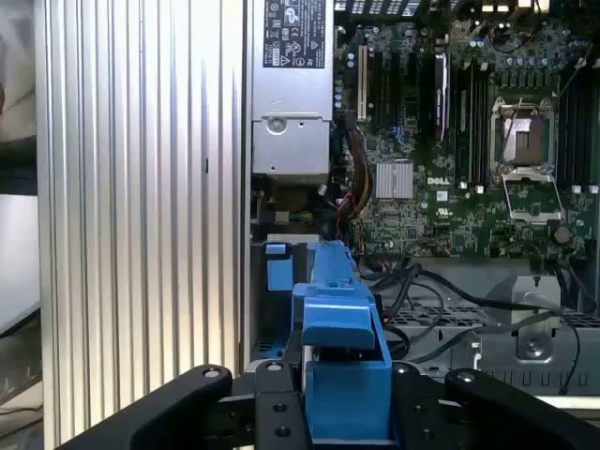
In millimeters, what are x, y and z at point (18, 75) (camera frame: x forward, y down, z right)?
(483, -204, -370)

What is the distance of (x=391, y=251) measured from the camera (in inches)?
17.67

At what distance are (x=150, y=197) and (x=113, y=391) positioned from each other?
0.25 meters

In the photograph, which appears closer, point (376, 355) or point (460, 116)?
point (376, 355)

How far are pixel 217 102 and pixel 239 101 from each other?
0.03 meters

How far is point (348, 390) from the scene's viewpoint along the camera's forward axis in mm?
101

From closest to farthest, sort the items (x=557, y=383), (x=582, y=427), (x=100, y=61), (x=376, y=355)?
1. (x=582, y=427)
2. (x=376, y=355)
3. (x=557, y=383)
4. (x=100, y=61)

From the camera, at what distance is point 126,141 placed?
18.27 inches

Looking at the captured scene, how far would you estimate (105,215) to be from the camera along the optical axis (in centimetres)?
46.5

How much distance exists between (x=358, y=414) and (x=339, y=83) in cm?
40.4

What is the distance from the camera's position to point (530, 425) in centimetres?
8.3

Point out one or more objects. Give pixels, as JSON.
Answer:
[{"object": "loose black cables", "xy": [413, 280]}]

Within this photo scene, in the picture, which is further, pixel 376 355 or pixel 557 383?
pixel 557 383

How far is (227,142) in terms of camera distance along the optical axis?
0.47 meters

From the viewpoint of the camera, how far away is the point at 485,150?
437 millimetres

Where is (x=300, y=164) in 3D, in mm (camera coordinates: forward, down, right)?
(303, -53, 1)

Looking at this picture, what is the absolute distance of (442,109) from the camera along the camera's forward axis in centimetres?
37.5

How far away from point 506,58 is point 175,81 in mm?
404
